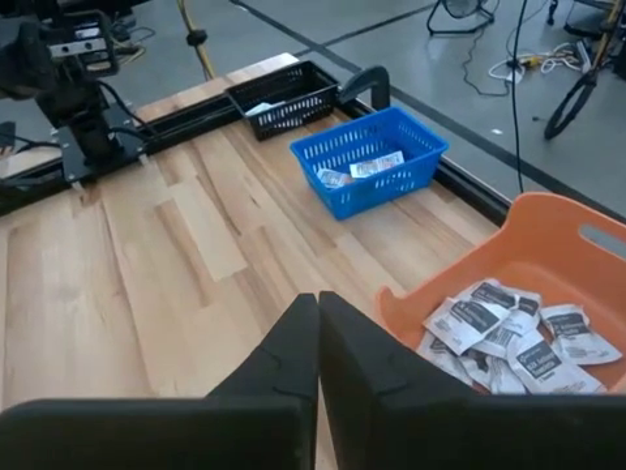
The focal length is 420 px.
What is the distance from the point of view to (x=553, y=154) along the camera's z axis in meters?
1.856

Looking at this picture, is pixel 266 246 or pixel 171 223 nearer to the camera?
pixel 266 246

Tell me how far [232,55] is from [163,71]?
52.6 cm

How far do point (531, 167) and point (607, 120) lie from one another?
49.1cm

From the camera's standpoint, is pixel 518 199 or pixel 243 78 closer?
pixel 518 199

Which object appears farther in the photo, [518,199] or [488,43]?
[488,43]

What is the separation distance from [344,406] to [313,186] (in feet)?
1.506

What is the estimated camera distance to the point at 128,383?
1.248 feet

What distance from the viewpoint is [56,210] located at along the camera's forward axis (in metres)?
0.585

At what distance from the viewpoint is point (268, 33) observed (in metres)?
3.331

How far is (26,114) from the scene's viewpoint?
8.899ft

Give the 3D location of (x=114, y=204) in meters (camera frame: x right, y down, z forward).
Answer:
(-0.284, -0.044, 0.578)

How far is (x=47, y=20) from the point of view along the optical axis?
0.370 m

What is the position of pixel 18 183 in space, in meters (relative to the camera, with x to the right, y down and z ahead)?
(-0.442, -0.077, 0.594)

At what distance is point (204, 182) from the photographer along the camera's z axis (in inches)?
23.23

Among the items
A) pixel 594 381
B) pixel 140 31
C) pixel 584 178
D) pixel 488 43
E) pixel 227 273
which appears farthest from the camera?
pixel 140 31

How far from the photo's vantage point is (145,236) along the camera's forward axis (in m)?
0.522

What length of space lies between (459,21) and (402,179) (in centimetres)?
297.7

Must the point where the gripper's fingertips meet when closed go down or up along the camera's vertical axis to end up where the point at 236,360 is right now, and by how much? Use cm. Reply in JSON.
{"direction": "down", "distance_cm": 9.8}

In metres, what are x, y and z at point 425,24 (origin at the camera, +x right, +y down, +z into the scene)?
(0.784, -1.481, 3.035)

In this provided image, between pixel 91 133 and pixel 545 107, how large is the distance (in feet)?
7.023

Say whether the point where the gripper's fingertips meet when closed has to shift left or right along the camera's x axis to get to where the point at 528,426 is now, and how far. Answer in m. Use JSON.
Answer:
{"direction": "right", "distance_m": 0.017}

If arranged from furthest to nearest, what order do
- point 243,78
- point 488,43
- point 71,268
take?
point 488,43
point 243,78
point 71,268

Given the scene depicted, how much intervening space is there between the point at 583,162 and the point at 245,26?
2.816 meters

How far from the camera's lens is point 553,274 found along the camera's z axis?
1.331ft

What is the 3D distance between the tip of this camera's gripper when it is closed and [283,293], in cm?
33.2

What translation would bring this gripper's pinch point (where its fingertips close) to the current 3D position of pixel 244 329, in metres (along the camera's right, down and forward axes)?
(-0.069, 0.074, 0.301)
